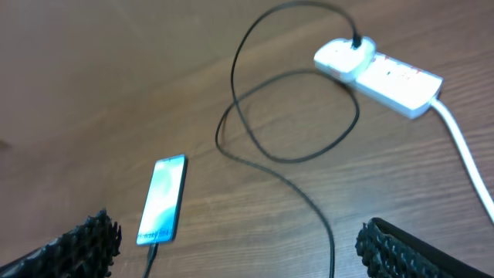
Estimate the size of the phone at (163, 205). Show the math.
Physical span ≈ 15.7 cm
Edges: (154, 243), (176, 156)
Apparent span = √((176 − 154)² + (243 − 156)²) = 90 px
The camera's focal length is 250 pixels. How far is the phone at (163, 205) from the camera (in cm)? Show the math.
Depth = focal length × physical span / apparent span = 250 × 15.7 / 90 = 43.6 cm
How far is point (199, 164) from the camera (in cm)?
46.1
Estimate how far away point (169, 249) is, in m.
0.386
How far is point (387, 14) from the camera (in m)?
0.478
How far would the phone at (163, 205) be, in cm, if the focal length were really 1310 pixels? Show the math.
Depth = focal length × physical span / apparent span = 1310 × 15.7 / 90 = 228.5 cm
